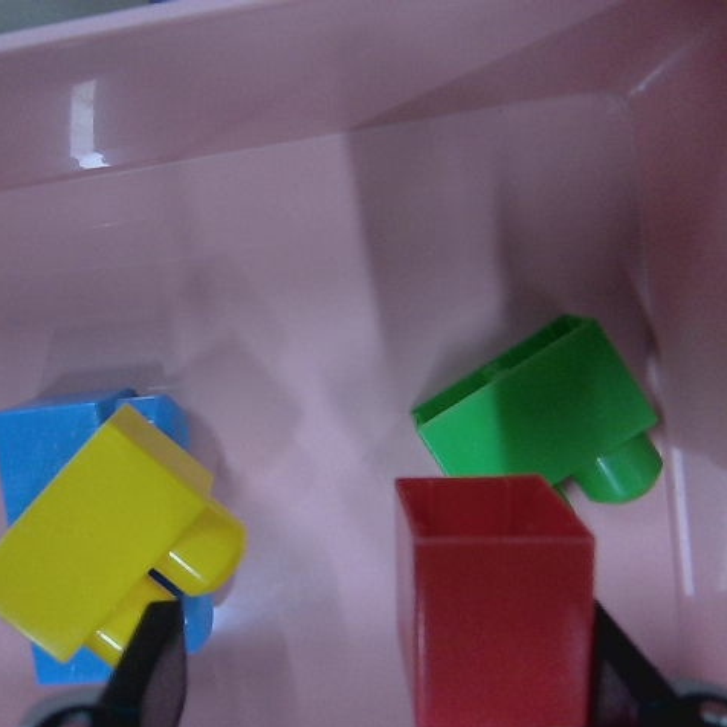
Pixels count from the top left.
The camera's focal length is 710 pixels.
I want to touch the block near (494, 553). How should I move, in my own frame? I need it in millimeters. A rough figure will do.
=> 22 right, then 24 up, then 21 back
